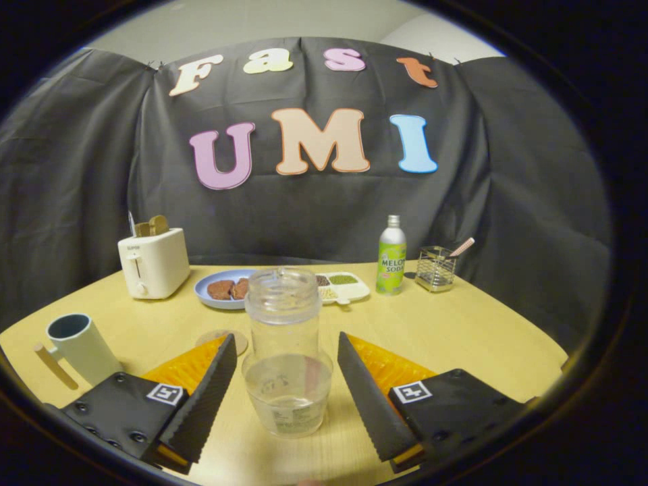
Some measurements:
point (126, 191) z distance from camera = 728 millimetres
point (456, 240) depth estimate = 756 millimetres
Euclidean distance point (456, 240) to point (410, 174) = 338 millimetres
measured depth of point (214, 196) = 787 millimetres
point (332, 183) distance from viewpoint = 773 millimetres
